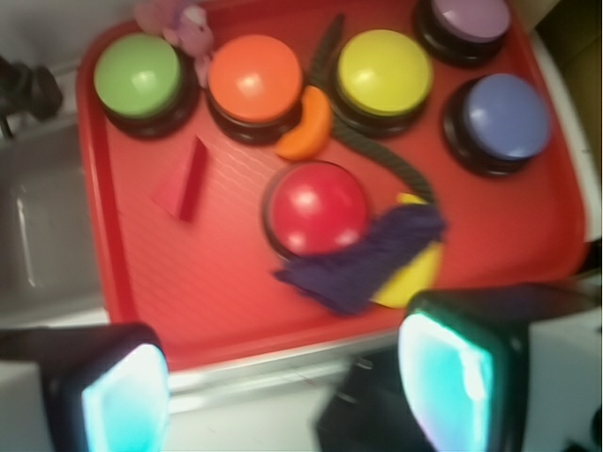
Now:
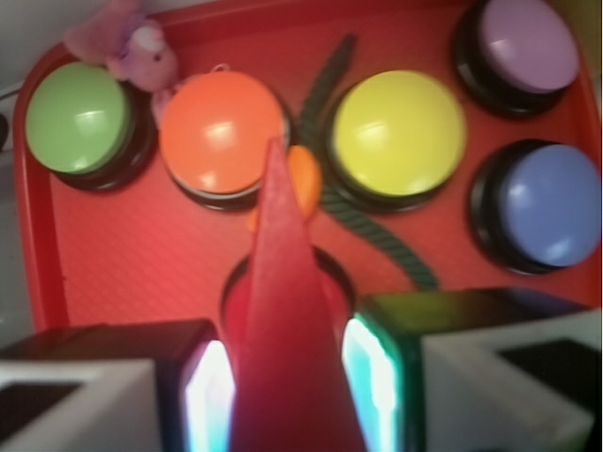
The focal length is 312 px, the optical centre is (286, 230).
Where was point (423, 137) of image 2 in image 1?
[403, 71]
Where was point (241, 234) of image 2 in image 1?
[271, 158]
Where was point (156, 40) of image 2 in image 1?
[201, 15]
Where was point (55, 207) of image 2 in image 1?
[109, 155]
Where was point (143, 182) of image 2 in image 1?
[187, 128]
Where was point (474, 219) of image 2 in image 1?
[449, 137]
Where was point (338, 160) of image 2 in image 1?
[345, 91]
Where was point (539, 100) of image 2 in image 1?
[484, 48]
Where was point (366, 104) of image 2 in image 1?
[360, 52]
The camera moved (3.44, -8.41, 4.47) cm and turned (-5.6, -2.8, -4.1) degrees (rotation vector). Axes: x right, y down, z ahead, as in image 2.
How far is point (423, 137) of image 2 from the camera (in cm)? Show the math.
Match in image 1: (403, 71)
Lens distortion: small
With the camera's turn undone = (403, 71) rotated by (5.6, 2.8, 4.1) degrees = (441, 37)
Parallax in y = 37 - 137 = -100 px
Pixels from centre = 37 - 230 = -193 px
Depth = (focal length * move down - pixels from centre * move ahead) / parallax = (312 * (-8.41) - (-193) * 4.47) / (-100) = (-2623.92 - (-862.71)) / (-100) = -1761.21 / (-100) = 17.6 cm
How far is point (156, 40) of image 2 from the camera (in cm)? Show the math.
Match in image 1: (201, 15)
Lens distortion: too large to triangulate
Depth by eye: about 17.9 cm
